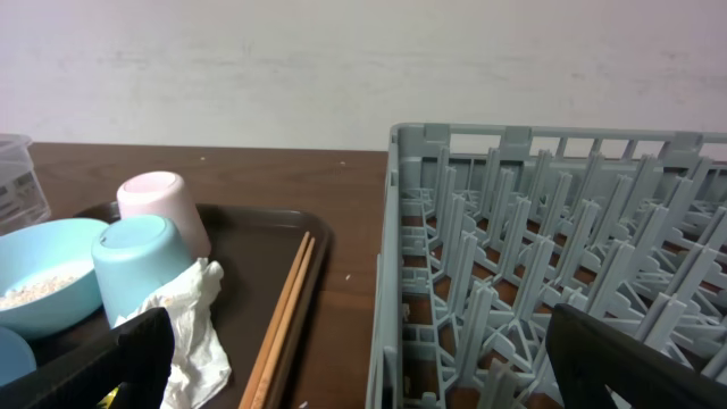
How close are the fingertips to the light-blue cup @ (140, 251), distance-wise in mm?

214 mm

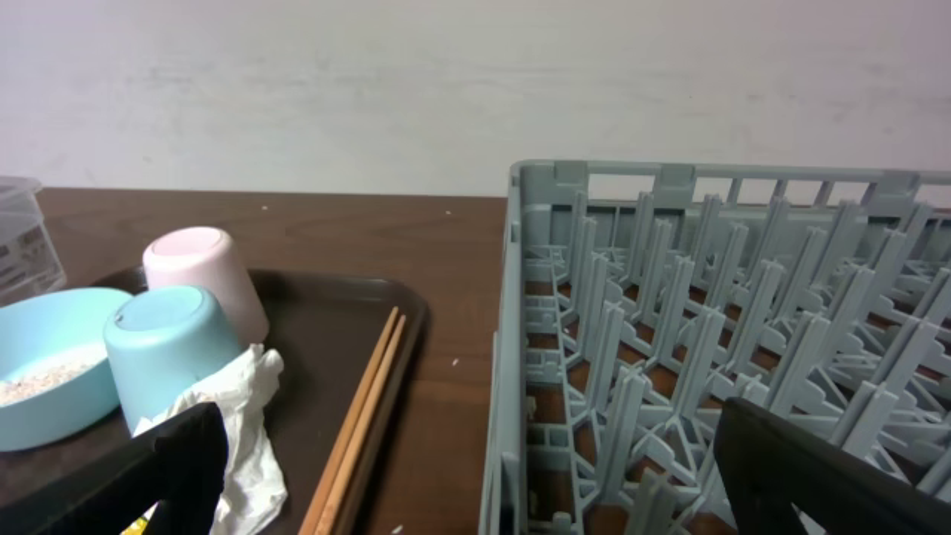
How close are the fingertips to the rice, distance-wise in mm?

381 mm

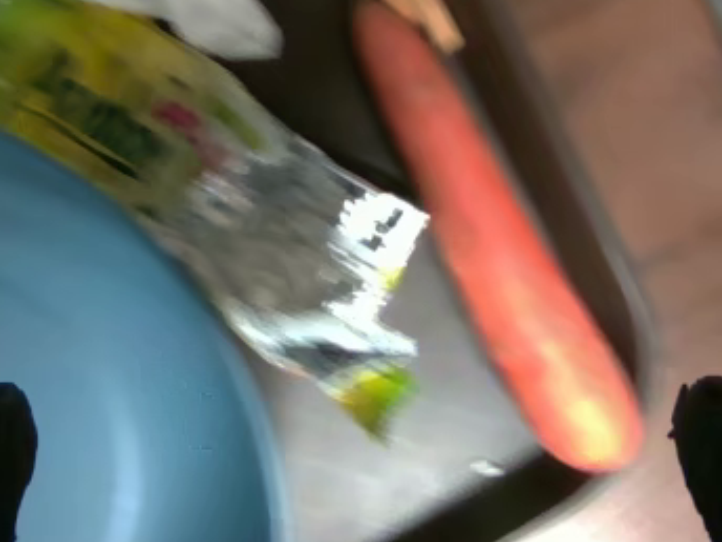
How close are the fingertips to the carrot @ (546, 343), distance-wise in mm?

90 mm

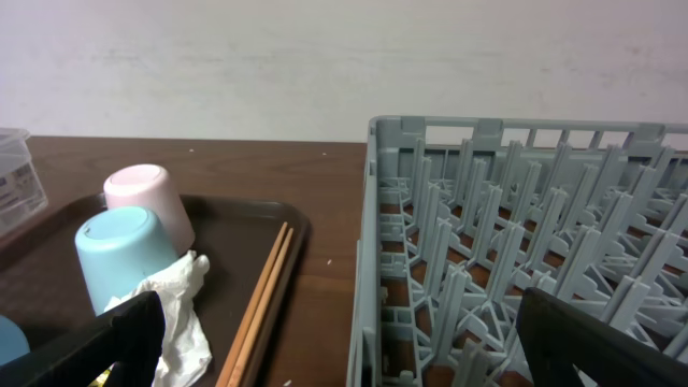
How close are the fingertips to the brown tray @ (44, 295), distance-wise in mm?

348 mm

